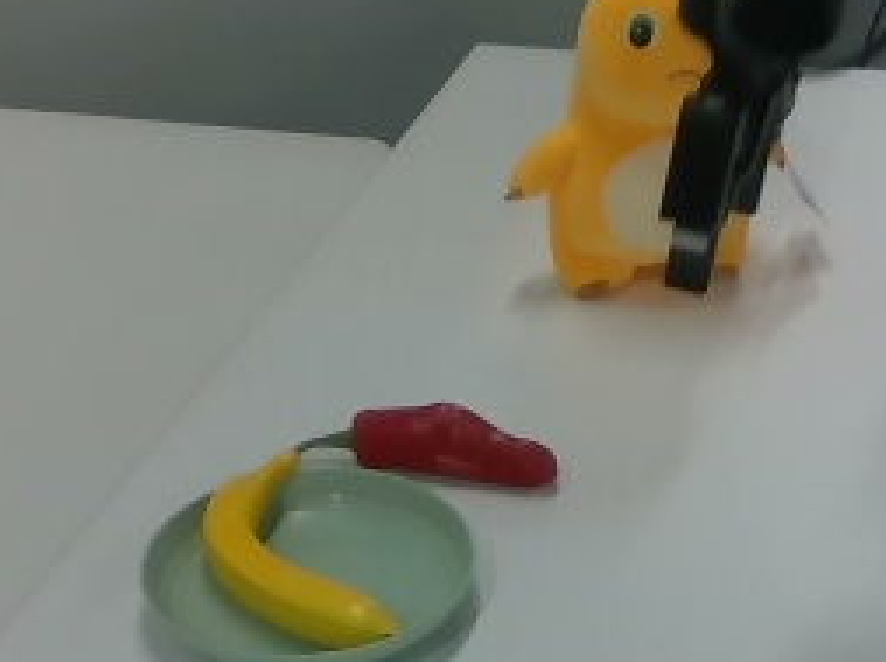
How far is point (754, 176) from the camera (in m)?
1.09
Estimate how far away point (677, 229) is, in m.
1.01
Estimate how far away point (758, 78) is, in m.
0.98
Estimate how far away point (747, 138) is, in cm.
99.6
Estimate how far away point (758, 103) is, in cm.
99.6
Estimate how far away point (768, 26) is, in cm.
95.7
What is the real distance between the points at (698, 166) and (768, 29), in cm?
6.7
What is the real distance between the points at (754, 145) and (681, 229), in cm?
5.1
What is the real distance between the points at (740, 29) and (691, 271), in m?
0.12
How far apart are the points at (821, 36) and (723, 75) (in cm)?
4.7
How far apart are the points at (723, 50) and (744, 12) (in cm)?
2.1
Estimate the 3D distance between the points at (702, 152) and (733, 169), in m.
0.03
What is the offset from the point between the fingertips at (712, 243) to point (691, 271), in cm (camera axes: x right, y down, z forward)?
-1.8, 2.2, -5.1
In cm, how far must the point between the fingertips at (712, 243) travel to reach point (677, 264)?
5.9
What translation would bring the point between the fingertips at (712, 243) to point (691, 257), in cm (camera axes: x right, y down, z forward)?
-1.9, 1.6, -5.5
